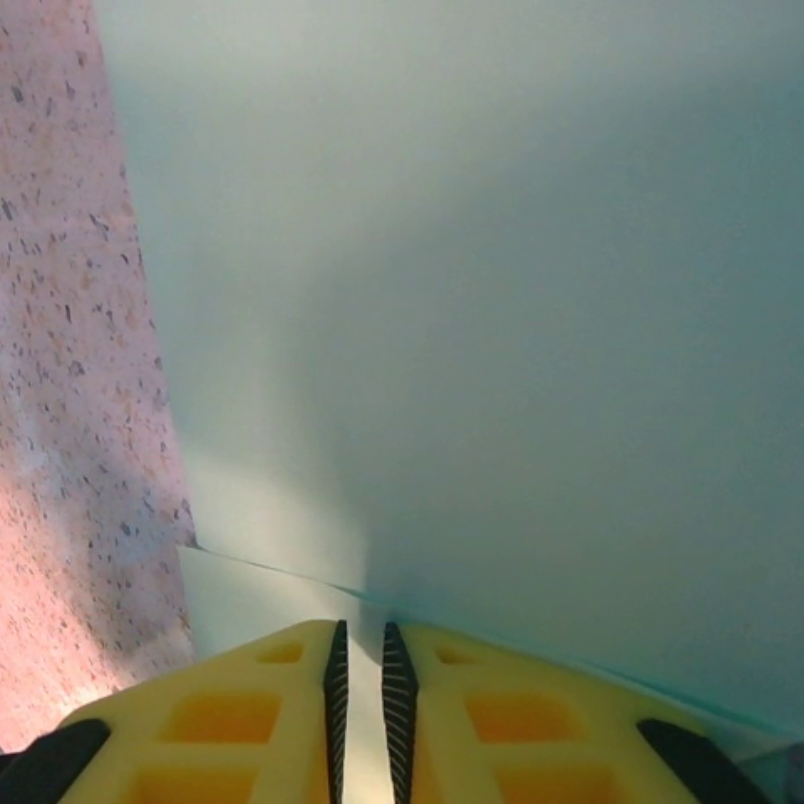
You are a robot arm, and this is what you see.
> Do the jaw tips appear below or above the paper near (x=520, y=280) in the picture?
below
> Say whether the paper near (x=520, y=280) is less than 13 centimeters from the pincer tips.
yes
